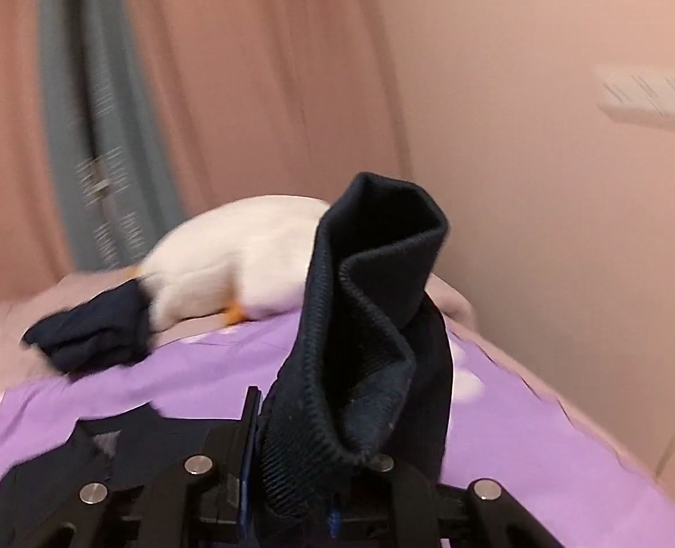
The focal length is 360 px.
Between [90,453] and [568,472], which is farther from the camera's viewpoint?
[90,453]

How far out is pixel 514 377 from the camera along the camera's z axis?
18.08 inches

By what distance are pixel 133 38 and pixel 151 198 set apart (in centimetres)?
63.7

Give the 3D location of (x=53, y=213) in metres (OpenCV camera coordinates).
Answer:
(-1.010, -0.249, 0.965)

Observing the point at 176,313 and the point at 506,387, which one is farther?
the point at 176,313

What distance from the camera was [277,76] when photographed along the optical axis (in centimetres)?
115.6

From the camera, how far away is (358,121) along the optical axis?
1.321m

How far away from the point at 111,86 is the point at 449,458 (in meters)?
1.411

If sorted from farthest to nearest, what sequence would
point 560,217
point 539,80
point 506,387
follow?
point 560,217
point 539,80
point 506,387

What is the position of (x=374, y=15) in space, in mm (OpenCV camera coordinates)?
(186, -1051, 1151)

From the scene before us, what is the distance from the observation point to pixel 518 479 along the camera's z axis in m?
0.310

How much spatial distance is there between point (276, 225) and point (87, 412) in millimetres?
530

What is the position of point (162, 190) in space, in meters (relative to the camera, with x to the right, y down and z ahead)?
(-0.616, -0.315, 1.138)

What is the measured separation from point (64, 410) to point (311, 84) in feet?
4.237

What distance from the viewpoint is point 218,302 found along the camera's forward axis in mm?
714

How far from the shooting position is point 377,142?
54.31 inches

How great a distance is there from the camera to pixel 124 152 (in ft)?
3.413

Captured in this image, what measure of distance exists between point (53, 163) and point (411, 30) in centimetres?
134.7

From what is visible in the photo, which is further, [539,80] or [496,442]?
[539,80]

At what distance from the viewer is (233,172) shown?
1217 millimetres

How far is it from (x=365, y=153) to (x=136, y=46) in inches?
38.80

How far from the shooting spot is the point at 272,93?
1.173 metres

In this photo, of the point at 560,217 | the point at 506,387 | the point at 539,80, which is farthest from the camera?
the point at 560,217
